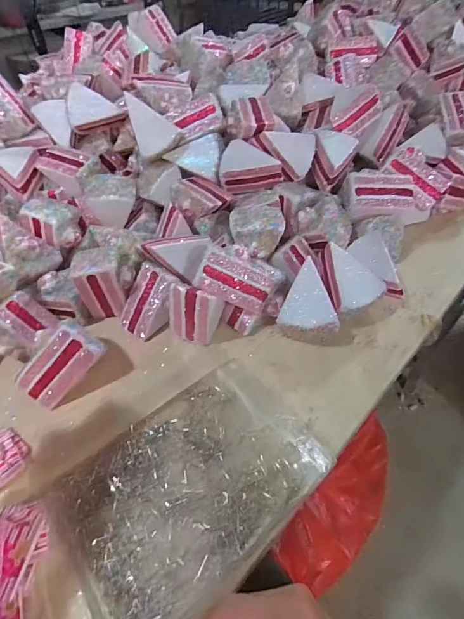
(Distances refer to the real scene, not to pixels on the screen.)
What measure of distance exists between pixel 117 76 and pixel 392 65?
1.700 ft

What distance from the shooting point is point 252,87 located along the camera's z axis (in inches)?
25.09

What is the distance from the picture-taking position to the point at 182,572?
0.306 m

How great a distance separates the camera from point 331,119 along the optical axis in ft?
1.939

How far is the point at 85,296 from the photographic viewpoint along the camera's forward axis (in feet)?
1.533

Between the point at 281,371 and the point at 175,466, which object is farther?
the point at 281,371

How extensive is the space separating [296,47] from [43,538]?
2.792 feet

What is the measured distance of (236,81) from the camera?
2.118 feet

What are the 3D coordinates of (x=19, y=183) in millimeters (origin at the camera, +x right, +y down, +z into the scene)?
(-316, -187, 555)

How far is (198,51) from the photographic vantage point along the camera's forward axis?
2.247 feet

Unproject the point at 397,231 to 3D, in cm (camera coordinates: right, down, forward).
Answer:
(23.8, -11.1, 53.6)

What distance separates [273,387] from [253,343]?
67 mm

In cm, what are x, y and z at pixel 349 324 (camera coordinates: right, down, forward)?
(15.3, 1.9, 48.5)

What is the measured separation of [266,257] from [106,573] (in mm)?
373

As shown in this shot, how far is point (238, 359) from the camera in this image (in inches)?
17.69

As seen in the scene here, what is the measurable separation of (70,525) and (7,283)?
278mm

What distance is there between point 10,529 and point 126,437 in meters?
0.117

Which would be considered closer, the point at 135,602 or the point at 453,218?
the point at 135,602

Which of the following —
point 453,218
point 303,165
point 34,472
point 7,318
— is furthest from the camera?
point 453,218

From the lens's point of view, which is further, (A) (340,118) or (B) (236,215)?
(A) (340,118)

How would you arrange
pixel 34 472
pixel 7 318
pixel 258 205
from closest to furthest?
pixel 34 472 → pixel 7 318 → pixel 258 205

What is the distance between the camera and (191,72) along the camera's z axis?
693mm

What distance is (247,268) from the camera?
43.6 centimetres
